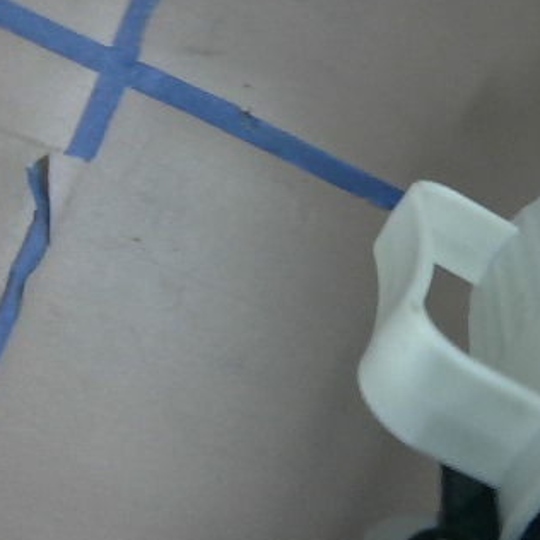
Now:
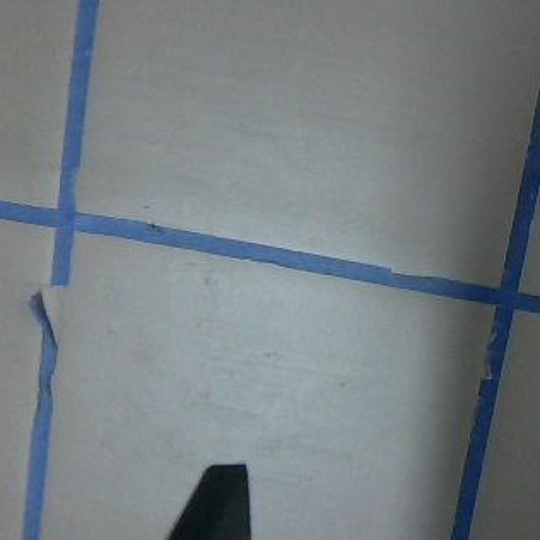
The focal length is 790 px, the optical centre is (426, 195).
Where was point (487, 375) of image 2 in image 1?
hidden
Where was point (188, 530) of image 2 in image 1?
on the gripper
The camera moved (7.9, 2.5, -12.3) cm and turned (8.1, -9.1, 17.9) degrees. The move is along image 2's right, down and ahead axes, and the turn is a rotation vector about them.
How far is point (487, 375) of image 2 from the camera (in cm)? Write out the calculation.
Match in image 1: hidden, so can't triangulate
Depth by eye ≈ 44.4 cm
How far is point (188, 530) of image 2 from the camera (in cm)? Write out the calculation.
Match in image 1: it moves with the camera, so can't triangulate
Depth by eye ≈ 12.1 cm
